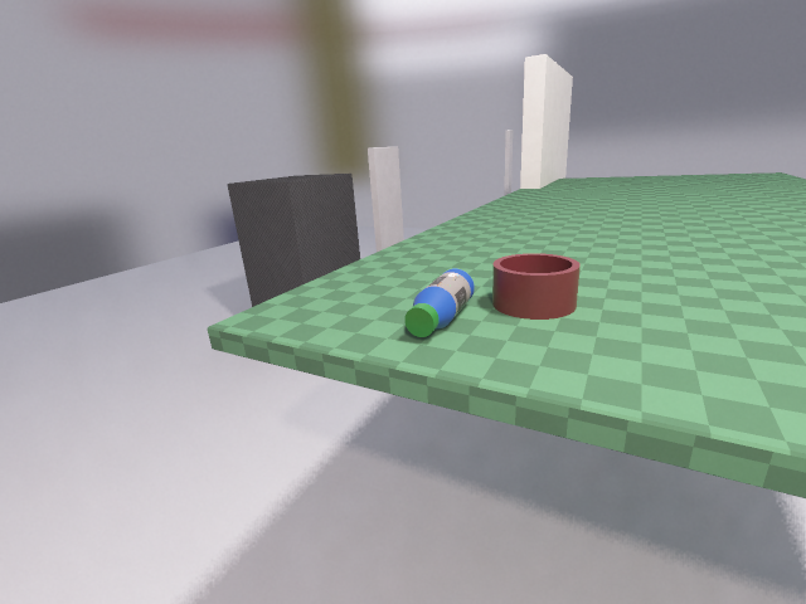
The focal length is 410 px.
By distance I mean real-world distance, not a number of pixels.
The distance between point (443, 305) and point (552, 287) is 11.4 cm.
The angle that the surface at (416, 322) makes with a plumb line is 0 degrees.
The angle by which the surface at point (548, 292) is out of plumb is 0 degrees.
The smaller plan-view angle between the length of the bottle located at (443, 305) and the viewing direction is 27 degrees.
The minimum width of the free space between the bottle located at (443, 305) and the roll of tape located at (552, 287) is 2.1 cm.
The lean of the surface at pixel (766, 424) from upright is 90 degrees.
